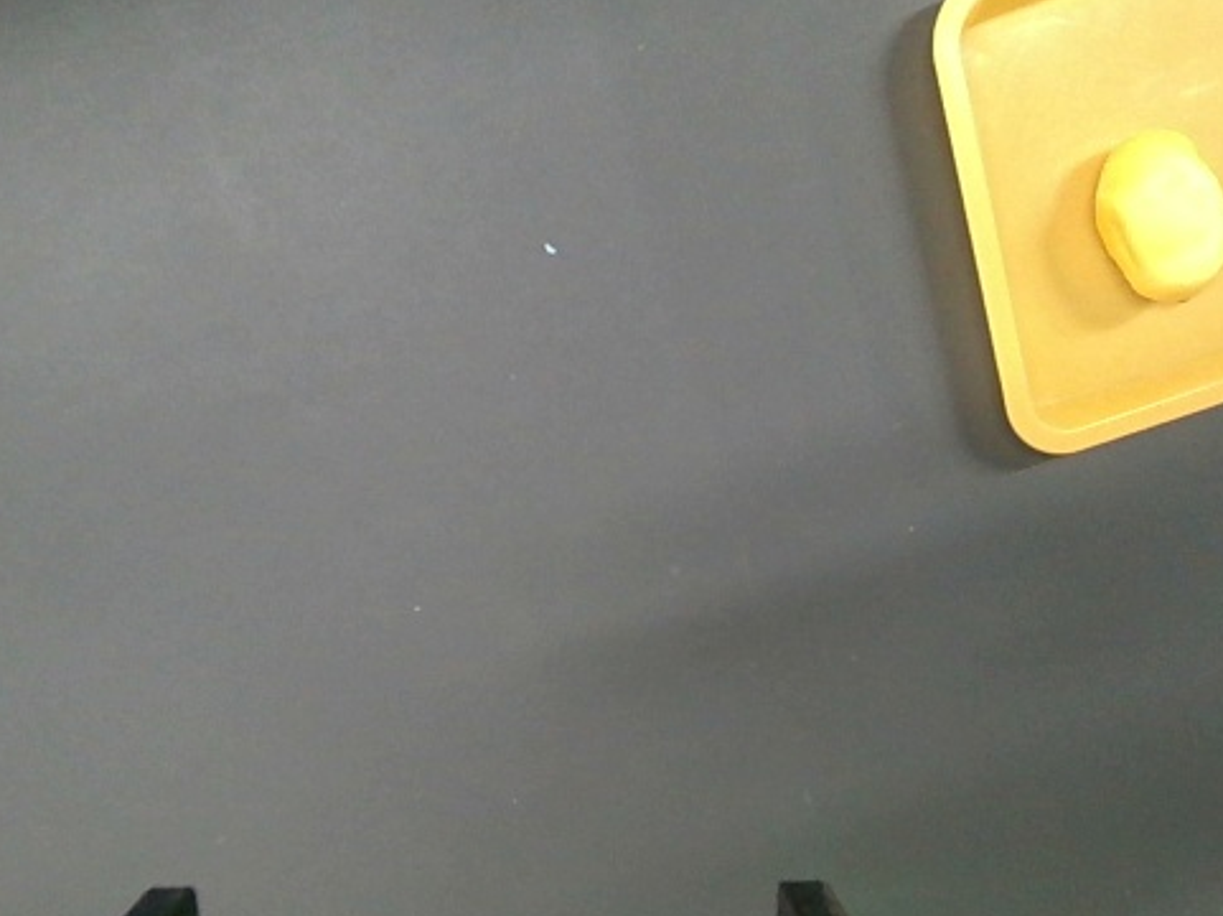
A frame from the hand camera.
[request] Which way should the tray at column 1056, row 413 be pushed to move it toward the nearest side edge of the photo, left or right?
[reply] Right.
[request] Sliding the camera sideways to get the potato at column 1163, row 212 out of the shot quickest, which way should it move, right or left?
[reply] Left.
